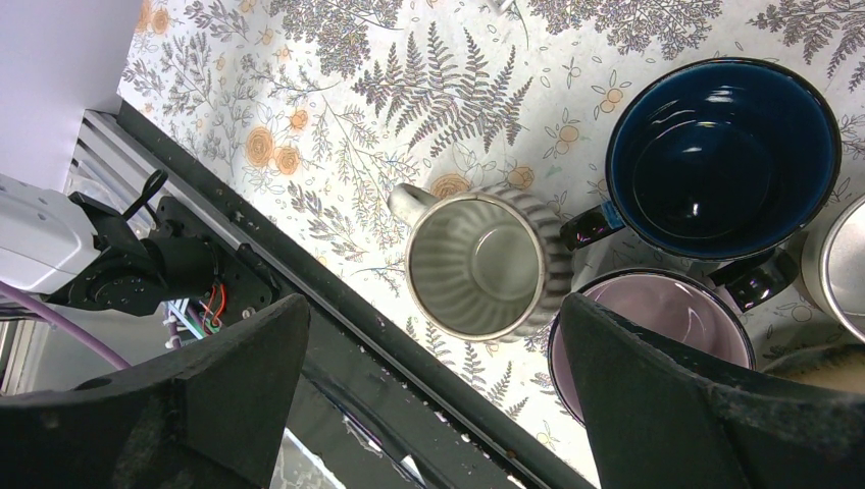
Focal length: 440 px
Question: In the camera's view, should the gripper head left or right to get from the blue cup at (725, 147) to the ribbed grey mug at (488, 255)?
Answer: left

Question: Would pushing the ribbed grey mug to the right, as seen from the camera, move it toward the blue cup?
Answer: yes

